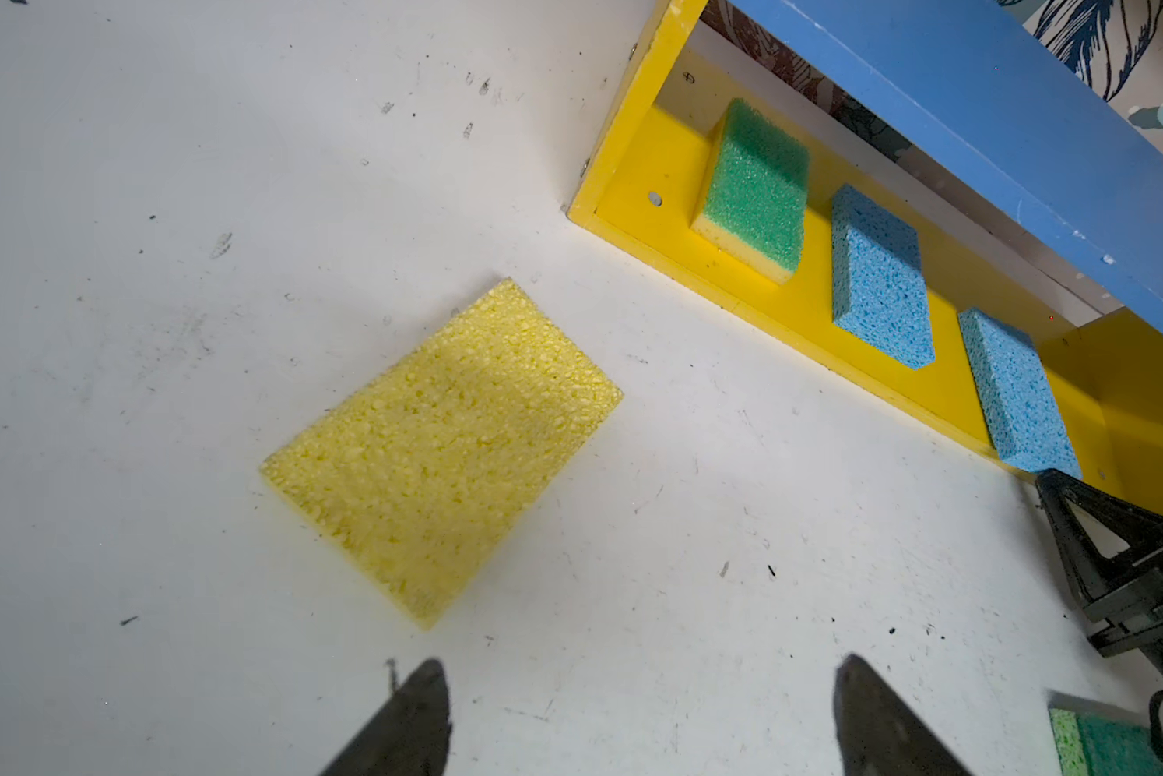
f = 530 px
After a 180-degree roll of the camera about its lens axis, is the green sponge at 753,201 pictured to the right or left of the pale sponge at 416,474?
Left.

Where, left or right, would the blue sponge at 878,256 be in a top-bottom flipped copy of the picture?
Right.

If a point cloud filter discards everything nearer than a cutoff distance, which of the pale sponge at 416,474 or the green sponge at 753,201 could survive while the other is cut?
The green sponge.

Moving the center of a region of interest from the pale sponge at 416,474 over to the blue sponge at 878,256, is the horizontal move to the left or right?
Right.

